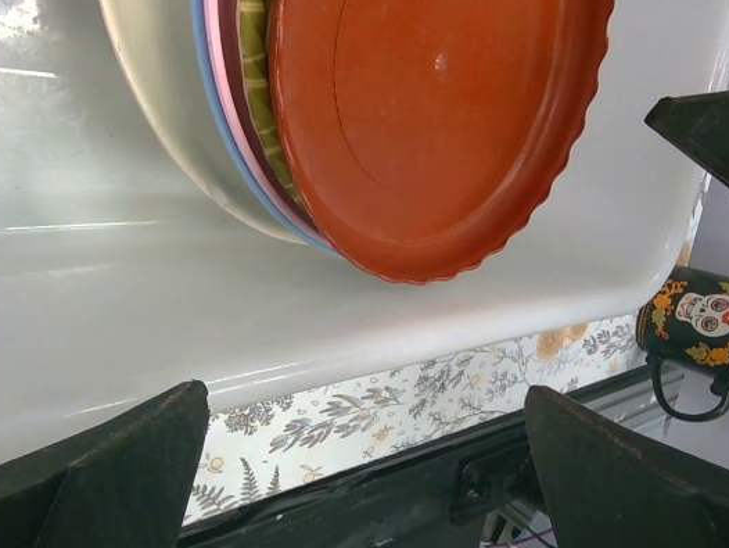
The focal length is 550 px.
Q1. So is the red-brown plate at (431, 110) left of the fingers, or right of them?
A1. right

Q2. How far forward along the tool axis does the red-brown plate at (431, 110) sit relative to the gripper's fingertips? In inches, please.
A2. about 5.1in

